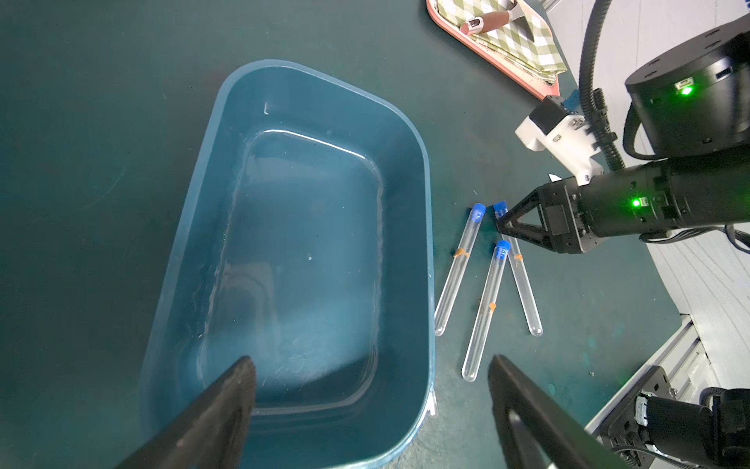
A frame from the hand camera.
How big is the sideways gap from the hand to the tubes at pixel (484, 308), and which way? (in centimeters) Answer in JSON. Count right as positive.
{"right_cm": 12.8}

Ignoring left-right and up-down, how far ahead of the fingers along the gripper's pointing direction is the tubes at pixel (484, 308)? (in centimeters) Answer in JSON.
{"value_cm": 16.2}

